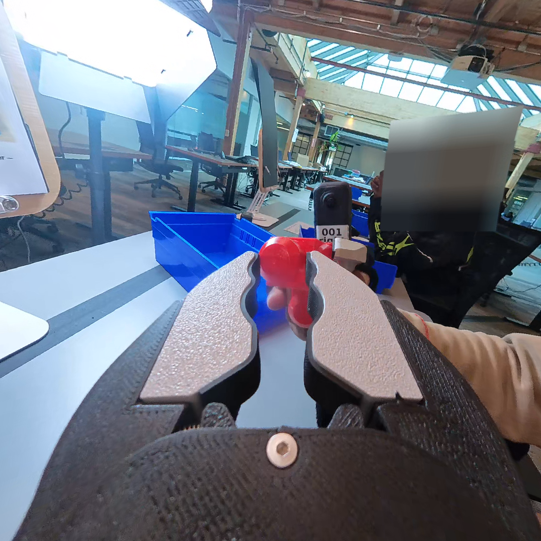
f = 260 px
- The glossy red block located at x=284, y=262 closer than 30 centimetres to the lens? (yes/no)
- yes
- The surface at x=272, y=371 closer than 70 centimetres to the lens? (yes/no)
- yes
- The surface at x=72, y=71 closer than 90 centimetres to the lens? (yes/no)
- yes
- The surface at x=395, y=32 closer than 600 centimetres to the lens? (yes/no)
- yes
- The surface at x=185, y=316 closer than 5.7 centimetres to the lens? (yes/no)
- no
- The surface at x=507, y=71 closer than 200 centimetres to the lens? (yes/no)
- no
